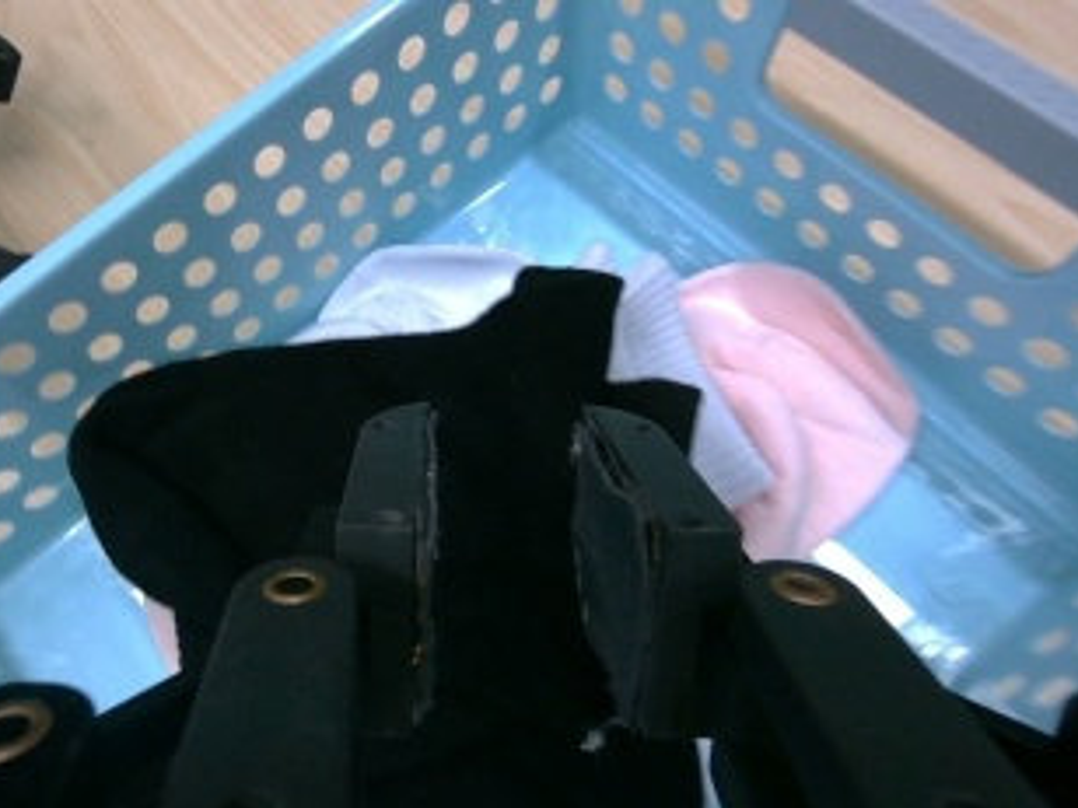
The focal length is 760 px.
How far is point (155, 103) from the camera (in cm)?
28.9
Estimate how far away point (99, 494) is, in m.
0.194
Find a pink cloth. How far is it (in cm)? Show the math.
Pixel: (820, 397)
Edge pixels: (774, 264), (842, 521)
Apparent size = sqrt((842 - 774)**2 + (521 - 264)**2) = 266 px
True size ~ 7.1 cm
Depth = focal length * true size / apparent size = 760 * 7.1 / 266 = 20.3 cm
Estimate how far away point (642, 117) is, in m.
0.230
